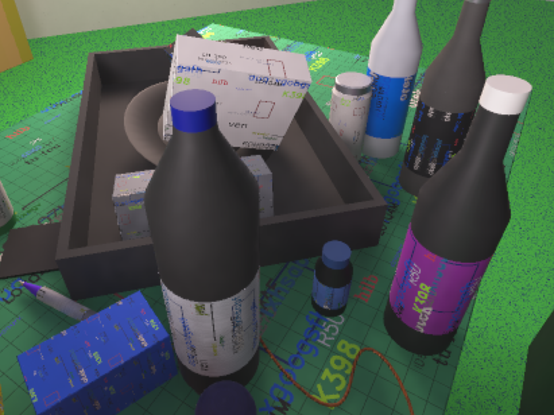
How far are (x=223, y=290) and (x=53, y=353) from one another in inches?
7.37

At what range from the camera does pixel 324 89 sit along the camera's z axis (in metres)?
0.959

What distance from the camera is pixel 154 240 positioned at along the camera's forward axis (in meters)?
0.332

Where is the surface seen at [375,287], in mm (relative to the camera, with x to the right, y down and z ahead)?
(121, 98, 567)

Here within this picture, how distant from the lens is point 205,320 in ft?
1.214

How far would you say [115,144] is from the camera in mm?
779

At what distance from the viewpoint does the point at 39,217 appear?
63.9cm

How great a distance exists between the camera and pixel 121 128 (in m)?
0.819

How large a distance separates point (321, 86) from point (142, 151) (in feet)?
1.488

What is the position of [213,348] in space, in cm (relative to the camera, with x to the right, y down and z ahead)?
(-5.7, 12.4, 39.9)

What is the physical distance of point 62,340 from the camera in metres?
0.416

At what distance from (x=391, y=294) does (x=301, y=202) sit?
22.3 cm

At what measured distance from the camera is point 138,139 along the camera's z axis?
70.9 cm

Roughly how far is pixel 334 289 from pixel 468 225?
6.70 inches

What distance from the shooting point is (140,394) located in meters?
0.448

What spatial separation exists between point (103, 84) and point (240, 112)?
0.449 metres

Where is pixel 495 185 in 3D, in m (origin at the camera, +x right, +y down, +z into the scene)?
(0.173, -0.019, 0.365)
